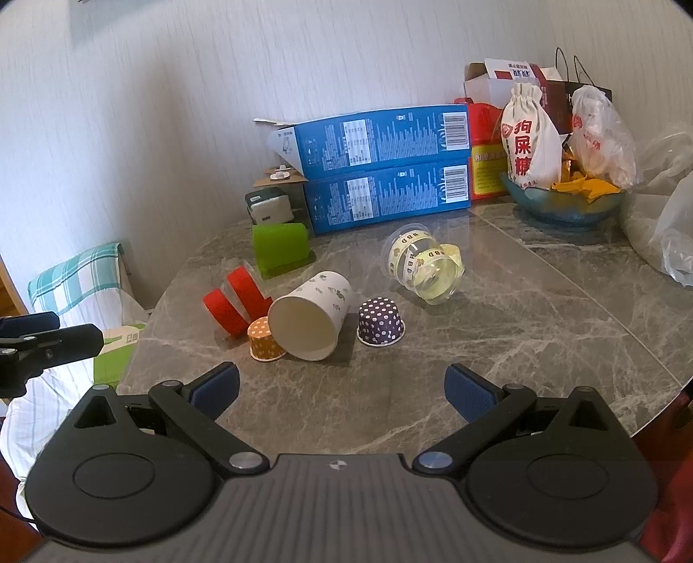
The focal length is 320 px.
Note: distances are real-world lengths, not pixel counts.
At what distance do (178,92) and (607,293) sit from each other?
3.110 feet

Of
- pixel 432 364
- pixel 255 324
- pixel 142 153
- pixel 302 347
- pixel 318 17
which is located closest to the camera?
pixel 432 364

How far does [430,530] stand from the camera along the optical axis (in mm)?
38

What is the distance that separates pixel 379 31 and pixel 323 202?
1.681 feet

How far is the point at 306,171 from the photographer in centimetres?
52.5

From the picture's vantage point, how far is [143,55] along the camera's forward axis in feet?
1.777

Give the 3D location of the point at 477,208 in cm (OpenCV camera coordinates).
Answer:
(26.6, -16.2, 58.3)

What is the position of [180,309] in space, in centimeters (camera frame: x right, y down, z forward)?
(-25.2, 3.1, 45.7)

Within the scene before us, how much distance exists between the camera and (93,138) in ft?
2.023

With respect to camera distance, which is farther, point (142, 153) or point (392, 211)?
point (142, 153)

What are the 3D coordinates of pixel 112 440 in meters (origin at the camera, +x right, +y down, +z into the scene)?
(-0.050, 0.033, 0.052)

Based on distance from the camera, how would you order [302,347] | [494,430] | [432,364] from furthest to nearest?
1. [302,347]
2. [432,364]
3. [494,430]

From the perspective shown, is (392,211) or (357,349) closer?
(357,349)

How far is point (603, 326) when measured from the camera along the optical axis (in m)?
0.258

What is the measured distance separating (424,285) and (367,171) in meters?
0.292

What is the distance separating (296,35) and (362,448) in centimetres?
84.0

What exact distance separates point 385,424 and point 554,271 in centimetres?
30.3

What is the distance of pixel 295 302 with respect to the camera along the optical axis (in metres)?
0.288

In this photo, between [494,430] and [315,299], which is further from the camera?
[315,299]

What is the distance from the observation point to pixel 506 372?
0.823 feet

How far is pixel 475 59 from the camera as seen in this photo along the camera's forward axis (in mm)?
664

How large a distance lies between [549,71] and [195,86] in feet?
3.064

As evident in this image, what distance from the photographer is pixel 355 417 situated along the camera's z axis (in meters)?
0.248
